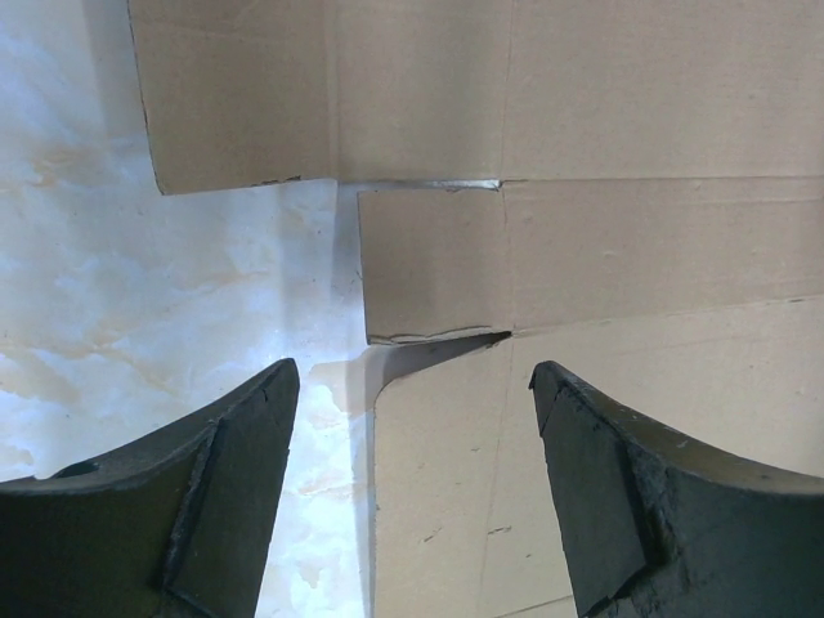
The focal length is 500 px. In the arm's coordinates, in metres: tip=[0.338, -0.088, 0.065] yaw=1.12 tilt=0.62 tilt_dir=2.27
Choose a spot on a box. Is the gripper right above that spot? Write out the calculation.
Box: pixel (618, 193)
Spot straight below the gripper: (387, 322)
Error right in the picture ~ 0.099 m
Error up in the picture ~ 0.046 m
Picture right, in the arm's axes = (cos(yaw), sin(yaw)) = (cos(1.12), sin(1.12)) = (0.436, 0.900)
Picture up, in the arm's axes = (-sin(yaw), cos(yaw)) = (-0.900, 0.436)
Move = error right * picture right + error up * picture up = 0.099 * (0.436, 0.900) + 0.046 * (-0.900, 0.436) = (0.002, 0.109) m
Goal = tip + move = (0.338, -0.088) + (0.002, 0.109) = (0.340, 0.021) m
Distance to move = sqrt(0.002**2 + 0.109**2) = 0.109 m
Lined up (within 0.02 m)? 0.109 >= 0.02, so no
